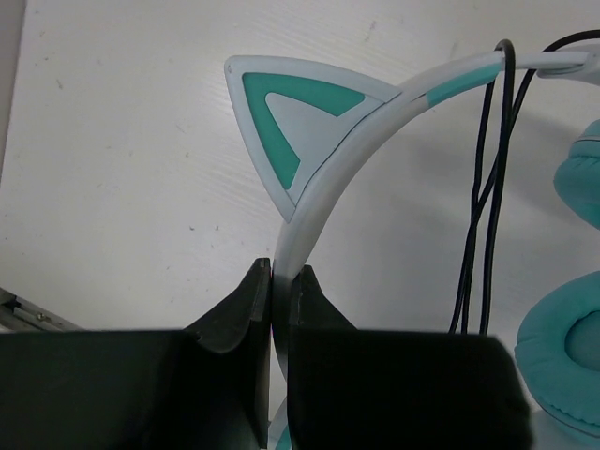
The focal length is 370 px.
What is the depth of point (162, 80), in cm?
32.3
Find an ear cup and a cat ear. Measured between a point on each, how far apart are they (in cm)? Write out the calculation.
Ear cup: pixel (555, 360), depth ~ 16.1 cm
Cat ear: pixel (296, 107), depth ~ 11.1 cm
Gap in the image plane ~ 14.8 cm
Depth gap = 16.1 - 11.1 = 5.0 cm
Straight-line distance = sqrt(gap in the image plane**2 + depth gap**2) = sqrt(14.8**2 + 5.0**2) = 15.6 cm
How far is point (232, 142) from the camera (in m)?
0.324
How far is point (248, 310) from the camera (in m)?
0.091
